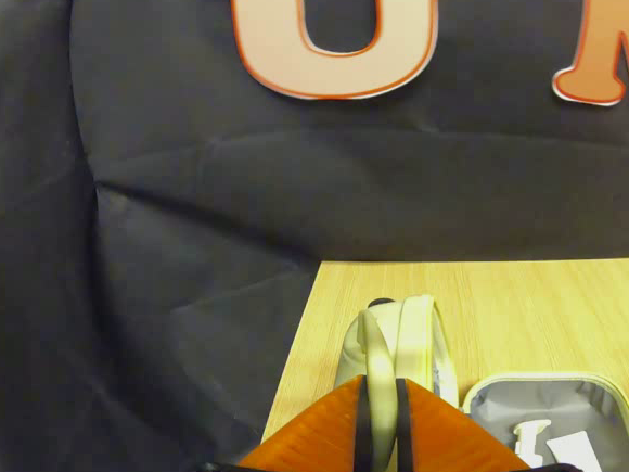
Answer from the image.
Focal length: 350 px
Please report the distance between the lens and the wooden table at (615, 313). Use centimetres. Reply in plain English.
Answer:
Looks like 43.8 cm.
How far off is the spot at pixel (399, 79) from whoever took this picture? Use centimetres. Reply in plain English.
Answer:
42.2 cm or so.
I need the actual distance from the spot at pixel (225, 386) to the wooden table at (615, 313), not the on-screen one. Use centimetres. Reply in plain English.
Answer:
Just about 91.6 cm.
